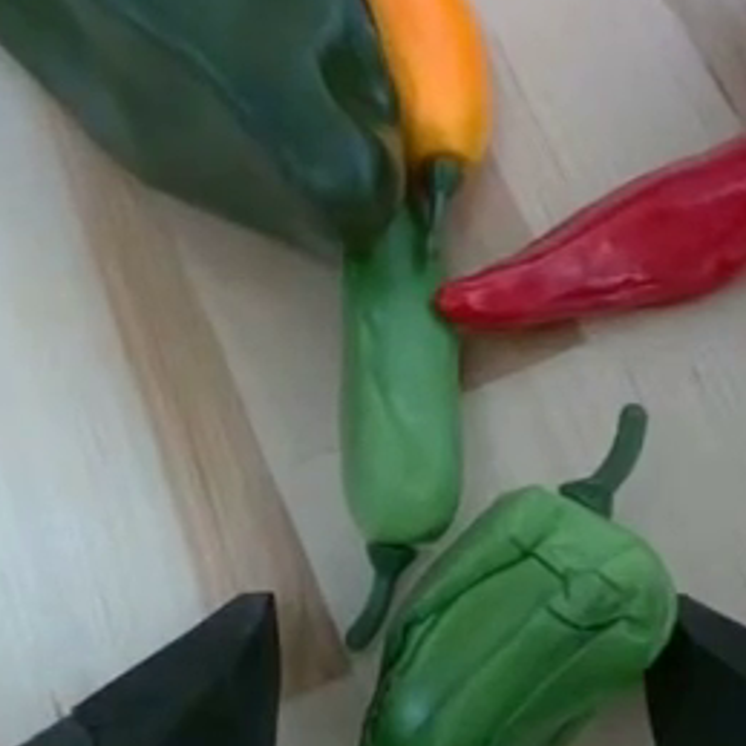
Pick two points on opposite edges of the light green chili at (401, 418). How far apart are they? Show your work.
Physical span ≈ 4.2 cm
Endpoints: (401, 211), (401, 571)
Apparent span = 571 - 211 = 360 px
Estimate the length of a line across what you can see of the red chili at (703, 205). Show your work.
Physical span ≈ 1.5 cm
Endpoints: (682, 161), (737, 272)
Apparent span = √((737 - 682)² + (272 - 161)²) = 124 px
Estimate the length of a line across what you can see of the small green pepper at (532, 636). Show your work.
Physical span ≈ 2.2 cm
Endpoints: (449, 545), (598, 709)
Apparent span = √((598 - 449)² + (709 - 545)²) = 222 px
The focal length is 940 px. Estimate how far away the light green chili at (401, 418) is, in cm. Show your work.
Depth = focal length · physical span / apparent span = 940 · 4.2 / 360 = 11.0 cm
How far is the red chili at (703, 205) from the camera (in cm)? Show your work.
Depth = focal length · physical span / apparent span = 940 · 1.5 / 124 = 11.4 cm
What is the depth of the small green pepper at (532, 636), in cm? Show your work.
Depth = focal length · physical span / apparent span = 940 · 2.2 / 222 = 9.3 cm
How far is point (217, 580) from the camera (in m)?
0.11
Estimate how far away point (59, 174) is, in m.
0.12
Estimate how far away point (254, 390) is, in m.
0.12
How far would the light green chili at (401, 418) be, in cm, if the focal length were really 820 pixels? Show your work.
Depth = focal length · physical span / apparent span = 820 · 4.2 / 360 = 9.6 cm
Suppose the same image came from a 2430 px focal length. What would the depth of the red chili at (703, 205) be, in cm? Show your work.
Depth = focal length · physical span / apparent span = 2430 · 1.5 / 124 = 29.4 cm
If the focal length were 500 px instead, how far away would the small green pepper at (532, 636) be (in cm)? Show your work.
Depth = focal length · physical span / apparent span = 500 · 2.2 / 222 = 5.0 cm
